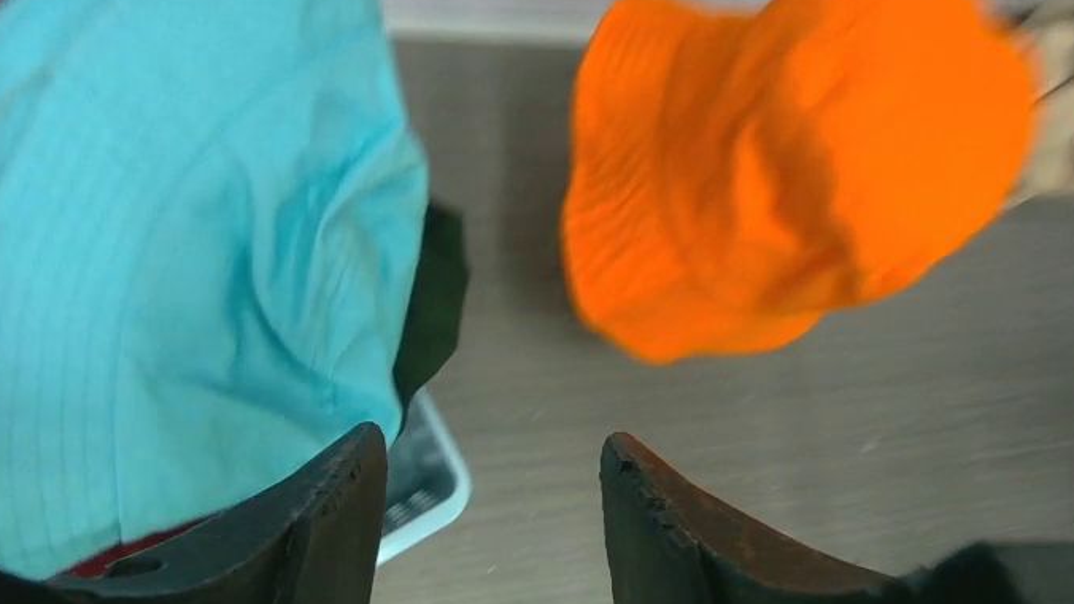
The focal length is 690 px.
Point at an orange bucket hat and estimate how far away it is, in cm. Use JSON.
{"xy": [798, 153], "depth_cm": 26.2}
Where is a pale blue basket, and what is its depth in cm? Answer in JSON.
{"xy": [439, 485], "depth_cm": 35.0}
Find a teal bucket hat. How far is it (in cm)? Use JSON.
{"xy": [145, 263], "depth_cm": 24.3}
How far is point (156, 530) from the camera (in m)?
0.247
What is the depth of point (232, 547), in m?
0.081
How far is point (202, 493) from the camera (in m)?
0.252
